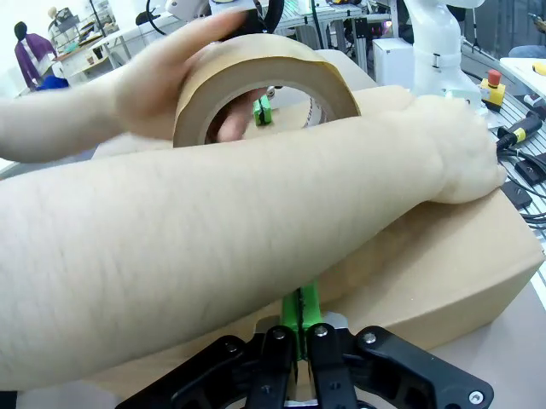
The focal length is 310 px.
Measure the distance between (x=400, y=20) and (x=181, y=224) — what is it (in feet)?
7.735

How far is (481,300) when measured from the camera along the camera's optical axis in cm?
15.9

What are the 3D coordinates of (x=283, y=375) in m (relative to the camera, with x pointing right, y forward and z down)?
(0.004, 0.083, 0.050)

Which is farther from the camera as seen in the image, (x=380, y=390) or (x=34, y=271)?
(x=380, y=390)

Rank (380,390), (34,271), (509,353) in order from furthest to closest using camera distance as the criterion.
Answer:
(509,353), (380,390), (34,271)

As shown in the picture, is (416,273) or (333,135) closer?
(333,135)

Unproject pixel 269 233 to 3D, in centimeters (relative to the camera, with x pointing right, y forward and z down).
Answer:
(0.0, 10.5, 0.9)

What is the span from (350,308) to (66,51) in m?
4.600

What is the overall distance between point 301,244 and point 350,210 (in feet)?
0.087

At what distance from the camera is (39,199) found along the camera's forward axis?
81 millimetres

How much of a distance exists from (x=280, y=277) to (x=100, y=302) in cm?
6.2

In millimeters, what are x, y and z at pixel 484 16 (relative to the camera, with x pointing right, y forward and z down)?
(2355, 2322, -2104)

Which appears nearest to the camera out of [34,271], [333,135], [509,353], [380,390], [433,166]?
[34,271]

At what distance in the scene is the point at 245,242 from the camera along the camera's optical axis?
10.1cm

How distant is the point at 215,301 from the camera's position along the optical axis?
0.322 ft

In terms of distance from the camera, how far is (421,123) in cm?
16.1

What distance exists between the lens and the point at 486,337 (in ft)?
0.684

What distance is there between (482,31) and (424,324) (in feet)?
12.567

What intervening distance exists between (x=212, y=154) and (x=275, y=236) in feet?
0.125

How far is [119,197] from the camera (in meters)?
0.089

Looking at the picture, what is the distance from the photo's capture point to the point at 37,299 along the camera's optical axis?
0.226ft

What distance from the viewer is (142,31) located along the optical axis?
2687 millimetres

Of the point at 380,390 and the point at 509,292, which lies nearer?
the point at 380,390
